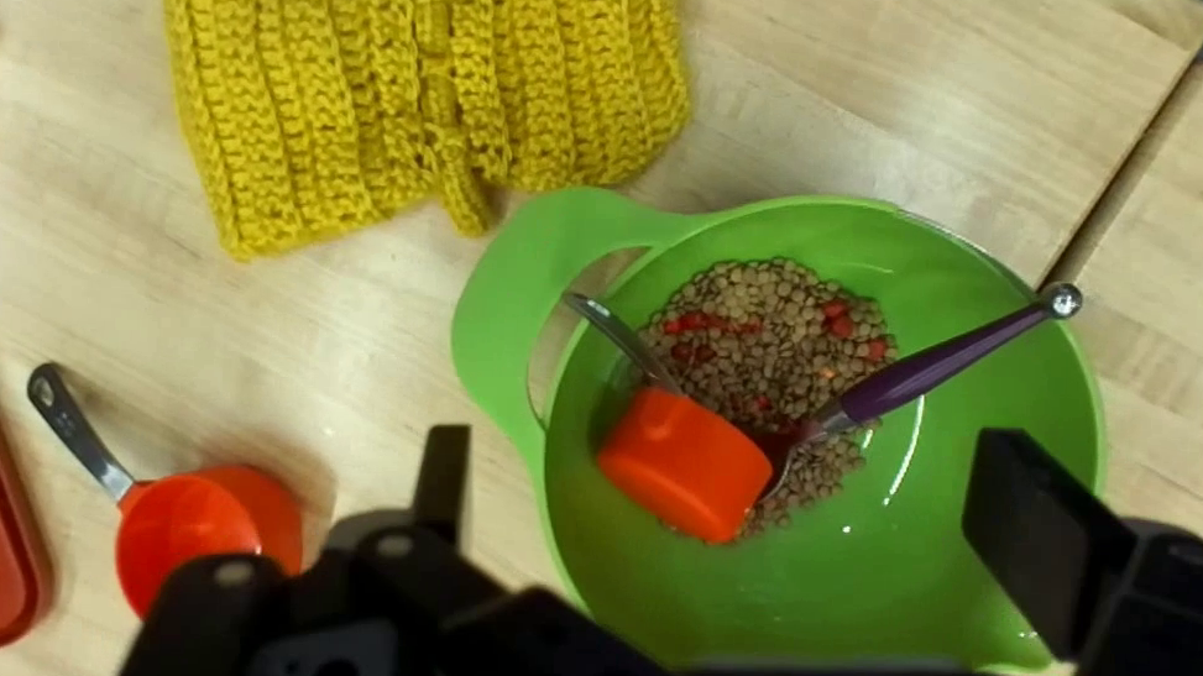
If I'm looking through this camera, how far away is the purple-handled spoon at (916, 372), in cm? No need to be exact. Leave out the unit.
31
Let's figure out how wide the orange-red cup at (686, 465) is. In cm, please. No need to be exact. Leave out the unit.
6
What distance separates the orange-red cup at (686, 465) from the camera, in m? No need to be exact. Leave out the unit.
0.32
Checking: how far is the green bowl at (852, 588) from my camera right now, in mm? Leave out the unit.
374
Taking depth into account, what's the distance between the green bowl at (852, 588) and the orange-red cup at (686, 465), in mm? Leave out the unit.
106
